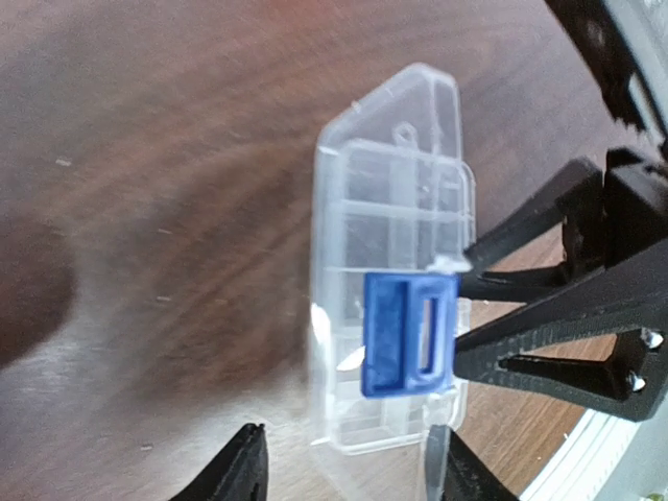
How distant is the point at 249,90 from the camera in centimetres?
13.5

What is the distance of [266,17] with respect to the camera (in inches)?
5.39

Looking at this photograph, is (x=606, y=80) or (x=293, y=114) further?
(x=293, y=114)

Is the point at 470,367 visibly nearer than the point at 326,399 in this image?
Yes

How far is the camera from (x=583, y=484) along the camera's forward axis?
22.6cm

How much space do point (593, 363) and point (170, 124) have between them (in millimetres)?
184

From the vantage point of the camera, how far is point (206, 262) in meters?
0.129

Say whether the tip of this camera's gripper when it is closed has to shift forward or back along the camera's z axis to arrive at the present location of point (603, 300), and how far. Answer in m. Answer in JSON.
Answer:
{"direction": "back", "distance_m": 0.019}

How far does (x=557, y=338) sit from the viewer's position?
83 millimetres

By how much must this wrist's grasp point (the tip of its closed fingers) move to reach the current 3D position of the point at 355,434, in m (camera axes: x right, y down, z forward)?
(0.004, 0.026, 0.053)

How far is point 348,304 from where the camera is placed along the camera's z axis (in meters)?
0.148

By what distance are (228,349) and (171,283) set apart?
34 millimetres

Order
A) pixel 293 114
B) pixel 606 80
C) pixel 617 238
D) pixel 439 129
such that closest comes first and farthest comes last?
pixel 606 80
pixel 617 238
pixel 293 114
pixel 439 129

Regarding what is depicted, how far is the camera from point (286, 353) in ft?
0.458

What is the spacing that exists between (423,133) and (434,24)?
79mm

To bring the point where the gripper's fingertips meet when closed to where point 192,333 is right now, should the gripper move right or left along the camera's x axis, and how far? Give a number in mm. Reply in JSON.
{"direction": "left", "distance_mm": 60}

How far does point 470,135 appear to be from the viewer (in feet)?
0.578

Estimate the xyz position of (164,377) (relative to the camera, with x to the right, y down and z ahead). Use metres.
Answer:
(-0.071, 0.046, 0.122)

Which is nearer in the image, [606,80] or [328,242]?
[606,80]

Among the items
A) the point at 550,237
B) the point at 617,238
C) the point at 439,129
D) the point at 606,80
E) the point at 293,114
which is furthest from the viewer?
the point at 550,237

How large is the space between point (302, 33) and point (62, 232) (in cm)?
13.8

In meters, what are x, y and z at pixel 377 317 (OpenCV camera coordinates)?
(0.008, 0.014, 0.086)

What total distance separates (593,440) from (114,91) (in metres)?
0.408

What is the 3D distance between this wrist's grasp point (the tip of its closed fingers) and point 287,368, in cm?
5.3

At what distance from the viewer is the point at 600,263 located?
125 mm

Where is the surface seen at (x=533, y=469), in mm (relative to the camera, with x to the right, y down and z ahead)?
(138, 151, 199)

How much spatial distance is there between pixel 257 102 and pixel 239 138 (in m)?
0.018
